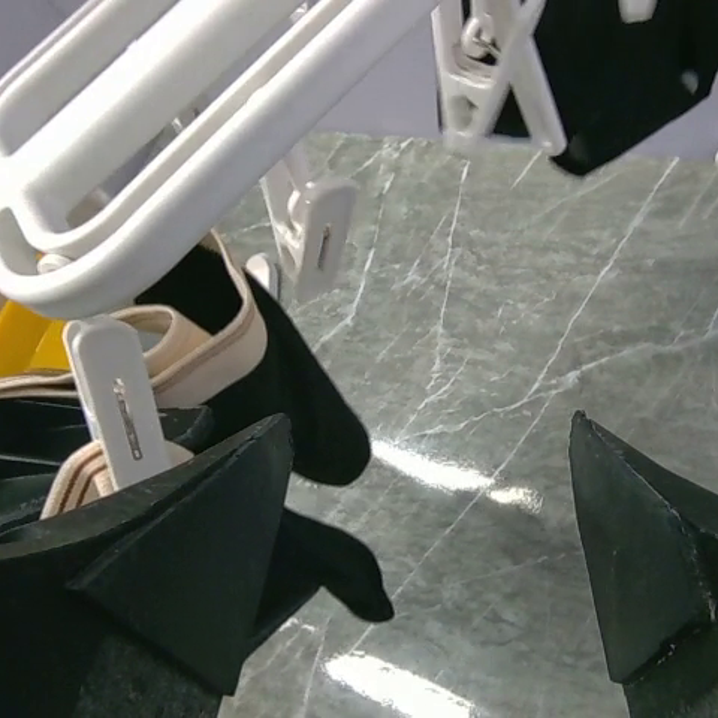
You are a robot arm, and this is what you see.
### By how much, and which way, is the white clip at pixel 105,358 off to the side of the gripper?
7.9 centimetres left

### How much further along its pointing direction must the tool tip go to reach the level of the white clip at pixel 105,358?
0.9 centimetres

